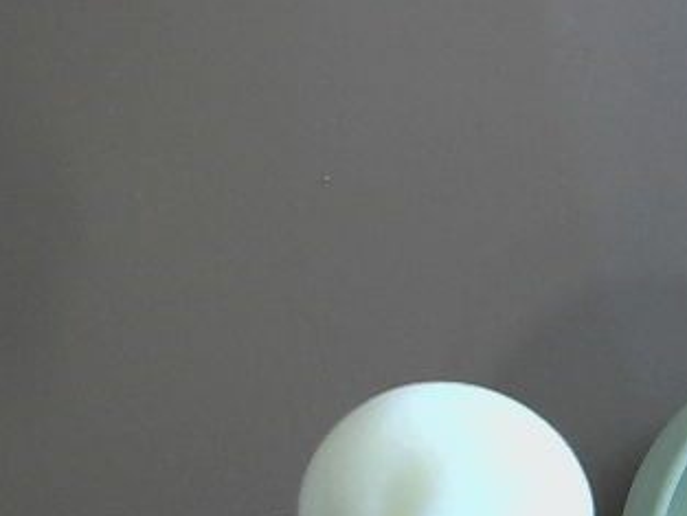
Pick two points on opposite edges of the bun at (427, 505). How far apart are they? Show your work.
Actual span ≈ 3.7 cm
Opposite edges: (299, 505), (593, 505)
Span in the image = 593 - 299 = 294 px
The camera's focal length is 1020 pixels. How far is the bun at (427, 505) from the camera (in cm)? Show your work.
Distance = focal length · actual span / span in the image = 1020 · 3.7 / 294 = 12.8 cm
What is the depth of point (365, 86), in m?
0.32
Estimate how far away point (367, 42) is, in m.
0.33
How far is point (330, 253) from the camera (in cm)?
30.9
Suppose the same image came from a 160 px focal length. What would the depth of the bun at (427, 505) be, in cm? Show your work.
Distance = focal length · actual span / span in the image = 160 · 3.7 / 294 = 2.0 cm
